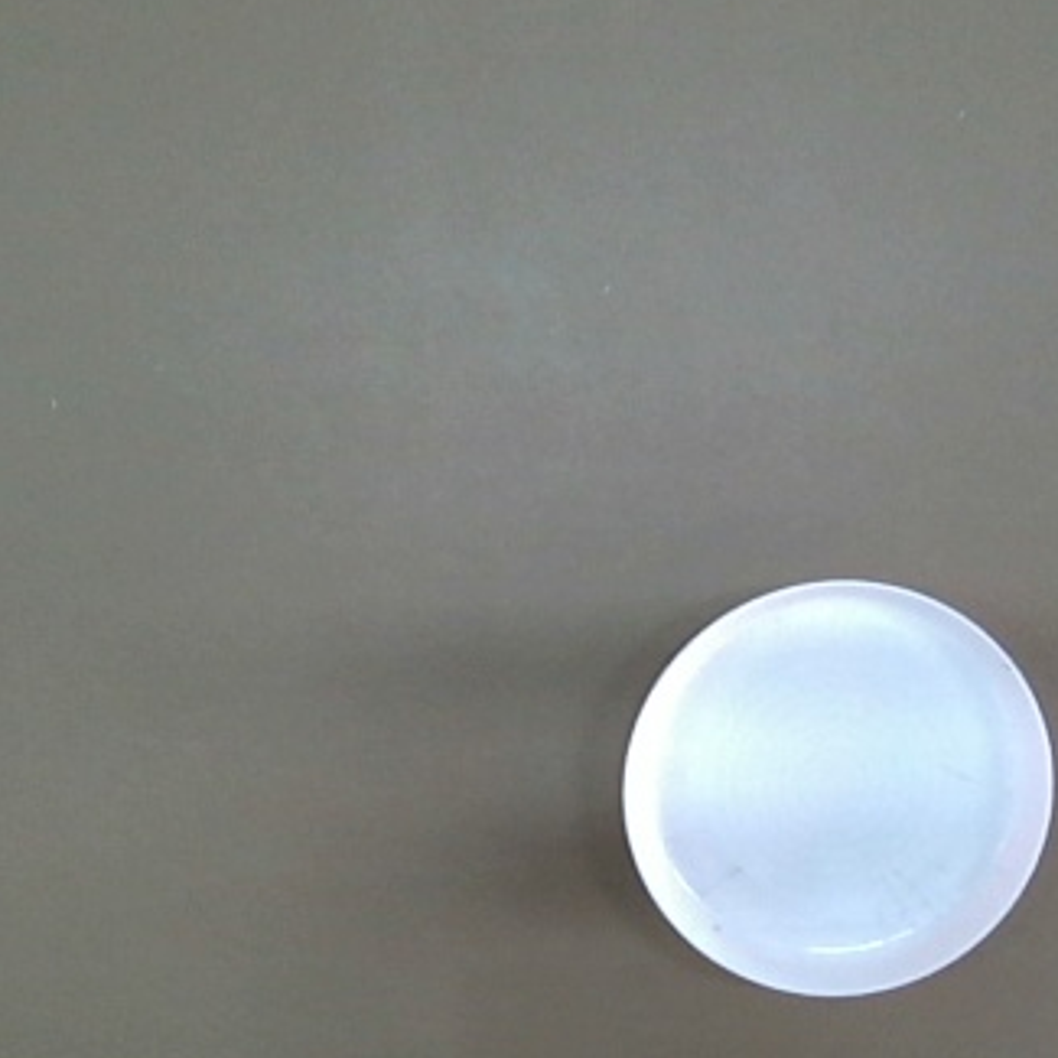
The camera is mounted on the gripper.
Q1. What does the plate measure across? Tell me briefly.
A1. About 7.2 inches.

